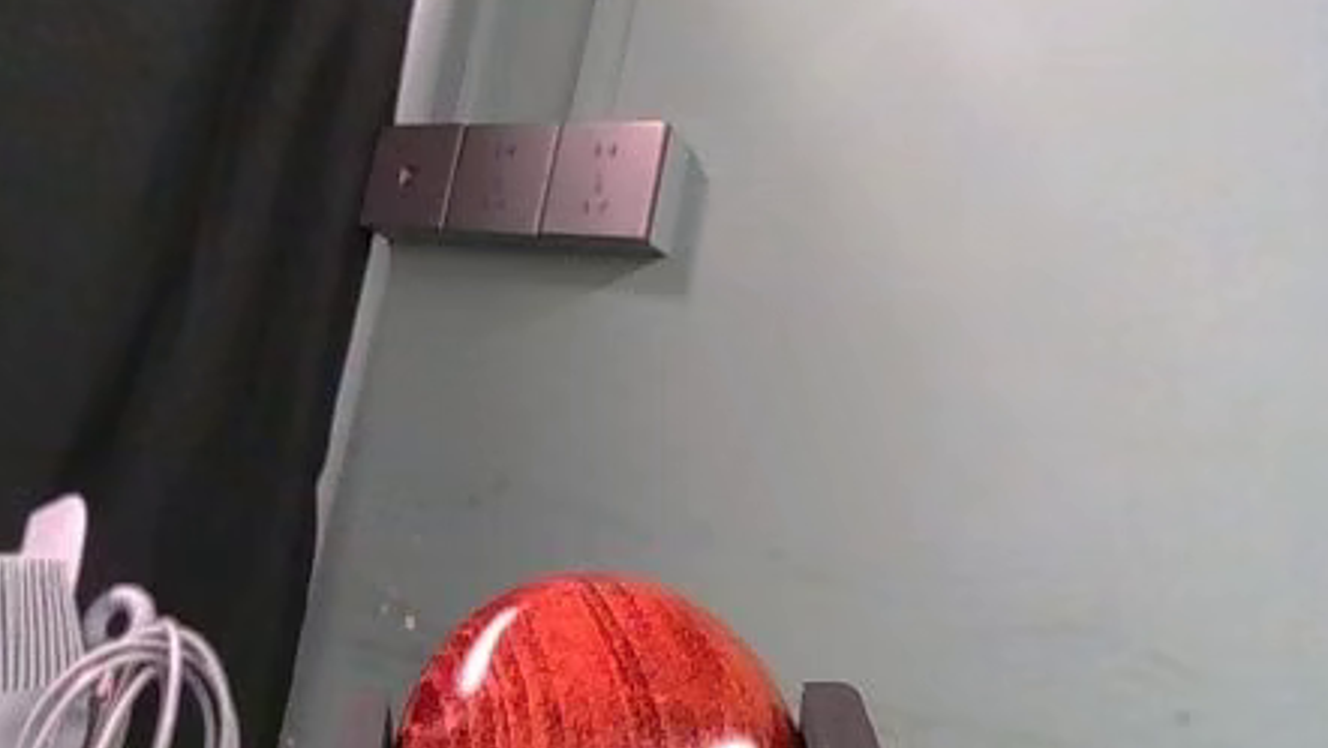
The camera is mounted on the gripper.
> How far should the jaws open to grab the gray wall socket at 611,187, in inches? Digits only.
3.6
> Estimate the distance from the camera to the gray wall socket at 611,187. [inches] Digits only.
32.0
